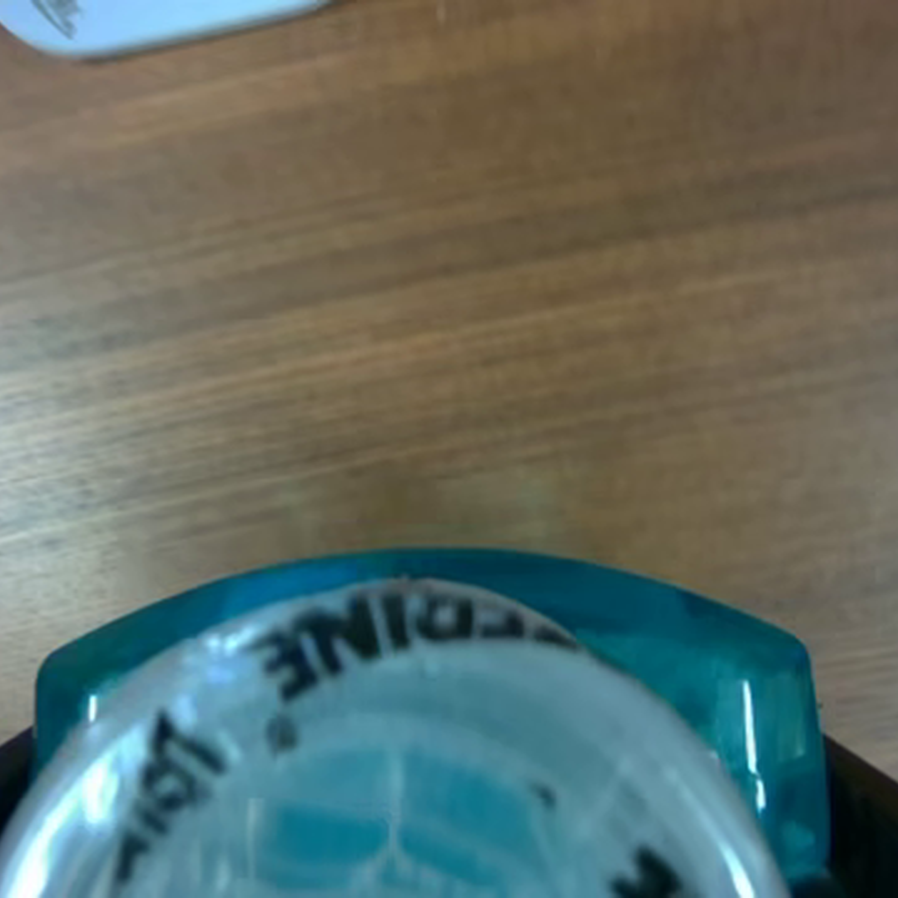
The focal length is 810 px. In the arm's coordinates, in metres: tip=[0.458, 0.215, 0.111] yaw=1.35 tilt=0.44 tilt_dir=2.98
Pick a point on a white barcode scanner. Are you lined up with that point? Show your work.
White barcode scanner: pixel (73, 38)
Going straight down, the gripper lands at: (443, 584)
Gap right in the picture ≈ -0.095 m
Gap up in the picture ≈ 0.140 m
Picture right, in the arm's axes = (cos(yaw), sin(yaw)) = (cos(1.35), sin(1.35)) = (0.219, 0.976)
Picture up, in the arm's axes = (-sin(yaw), cos(yaw)) = (-0.976, 0.219)
Move = gap right · picture right + gap up · picture up = -0.095 · (0.219, 0.976) + 0.140 · (-0.976, 0.219) = (-0.157, -0.062) m
Target = tip + move = (0.458, 0.215) + (-0.157, -0.062) = (0.301, 0.153) m
Distance to move = √((-0.157)² + (-0.062)²) = 0.169 m
Lined up (within 0.02 m)? 0.169 ≥ 0.02, so no
